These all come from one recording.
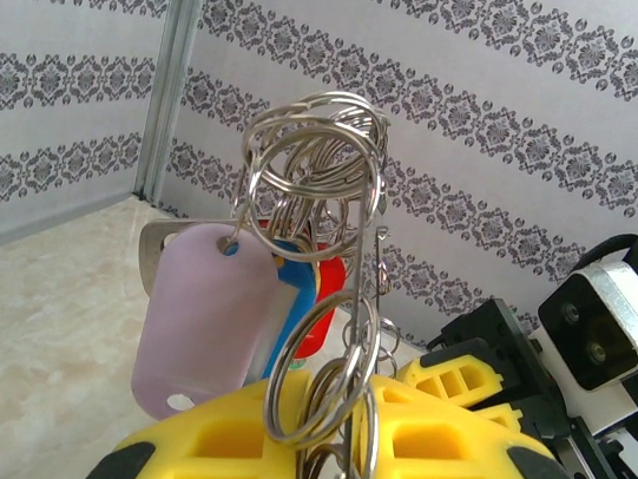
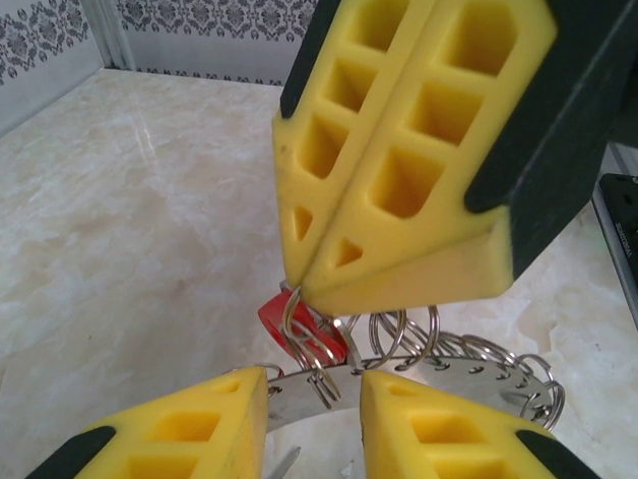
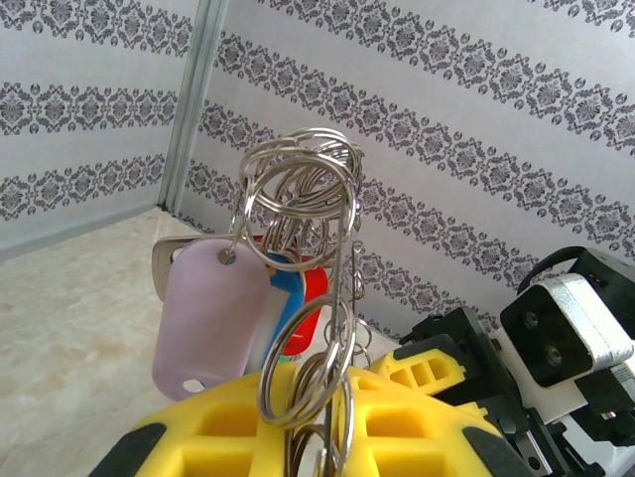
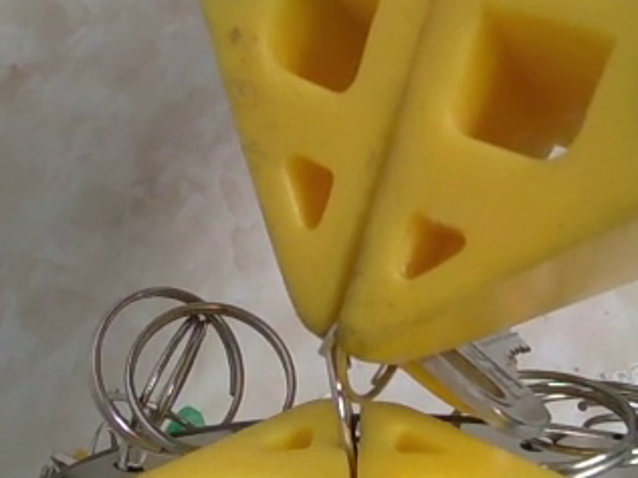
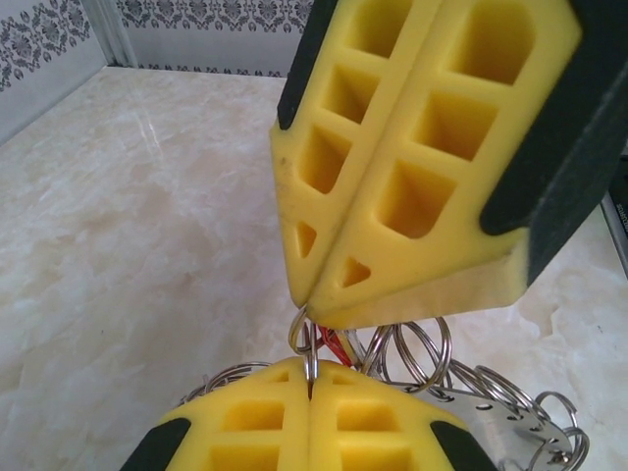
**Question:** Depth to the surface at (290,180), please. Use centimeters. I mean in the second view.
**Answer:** 7.9

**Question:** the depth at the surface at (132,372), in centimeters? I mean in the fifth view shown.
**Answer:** 28.1

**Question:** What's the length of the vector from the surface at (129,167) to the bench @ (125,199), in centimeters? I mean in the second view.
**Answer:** 5.8

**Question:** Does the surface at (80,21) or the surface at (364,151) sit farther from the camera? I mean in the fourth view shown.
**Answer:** surface at (80,21)

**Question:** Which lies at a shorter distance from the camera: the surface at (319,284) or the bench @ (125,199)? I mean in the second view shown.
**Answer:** surface at (319,284)

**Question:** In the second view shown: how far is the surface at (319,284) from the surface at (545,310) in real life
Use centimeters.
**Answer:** 30.7

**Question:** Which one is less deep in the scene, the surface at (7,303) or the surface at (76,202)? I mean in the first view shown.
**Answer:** surface at (7,303)

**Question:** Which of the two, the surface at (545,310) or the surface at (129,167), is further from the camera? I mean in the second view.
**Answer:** surface at (129,167)

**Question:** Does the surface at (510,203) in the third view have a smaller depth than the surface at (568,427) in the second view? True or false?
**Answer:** False

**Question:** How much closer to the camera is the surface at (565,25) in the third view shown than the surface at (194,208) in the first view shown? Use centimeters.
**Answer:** 33.9

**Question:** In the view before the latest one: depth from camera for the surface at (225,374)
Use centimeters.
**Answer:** 26.4

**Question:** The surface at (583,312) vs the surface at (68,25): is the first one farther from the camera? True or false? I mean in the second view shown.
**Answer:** False

